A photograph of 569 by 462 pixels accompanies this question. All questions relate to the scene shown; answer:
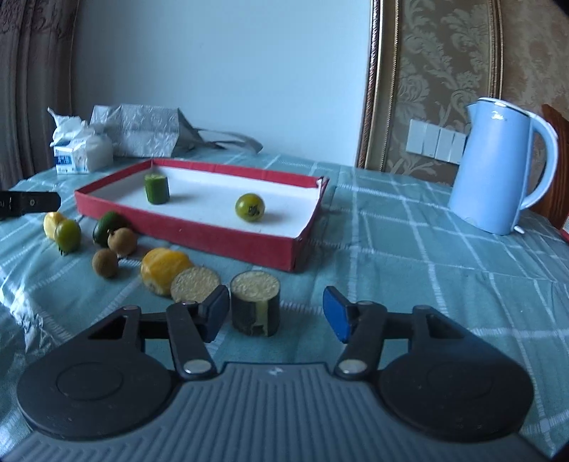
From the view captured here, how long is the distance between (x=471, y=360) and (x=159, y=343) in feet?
0.536

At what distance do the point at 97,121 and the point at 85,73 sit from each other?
63.7cm

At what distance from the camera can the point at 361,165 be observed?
2.177 feet

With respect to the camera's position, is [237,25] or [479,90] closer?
[479,90]

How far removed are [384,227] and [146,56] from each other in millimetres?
979

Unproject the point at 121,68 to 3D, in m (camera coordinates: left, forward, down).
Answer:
(0.606, 0.786, -0.626)

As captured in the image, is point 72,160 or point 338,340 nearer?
point 338,340

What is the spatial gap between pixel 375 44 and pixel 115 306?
2.407 ft

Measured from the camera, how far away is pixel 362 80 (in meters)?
0.651

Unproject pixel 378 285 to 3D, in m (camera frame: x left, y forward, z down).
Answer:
(-0.096, 0.229, 0.055)

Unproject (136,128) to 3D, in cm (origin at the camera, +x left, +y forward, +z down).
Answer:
(33.3, 54.8, -23.7)

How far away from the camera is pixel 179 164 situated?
0.442m

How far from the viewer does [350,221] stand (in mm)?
343

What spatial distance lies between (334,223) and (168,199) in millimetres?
229

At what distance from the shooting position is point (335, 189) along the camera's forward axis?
45.2cm

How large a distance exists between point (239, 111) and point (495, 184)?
2.379ft

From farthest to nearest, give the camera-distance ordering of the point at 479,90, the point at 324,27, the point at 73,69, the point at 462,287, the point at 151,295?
the point at 73,69 > the point at 324,27 > the point at 479,90 > the point at 462,287 > the point at 151,295

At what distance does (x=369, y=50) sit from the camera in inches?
20.98

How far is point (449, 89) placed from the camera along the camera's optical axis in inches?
20.63

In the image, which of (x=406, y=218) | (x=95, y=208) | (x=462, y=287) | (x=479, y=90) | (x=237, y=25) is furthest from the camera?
(x=237, y=25)

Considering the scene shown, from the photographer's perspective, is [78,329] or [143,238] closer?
[78,329]

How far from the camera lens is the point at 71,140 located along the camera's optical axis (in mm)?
450

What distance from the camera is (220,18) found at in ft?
2.133
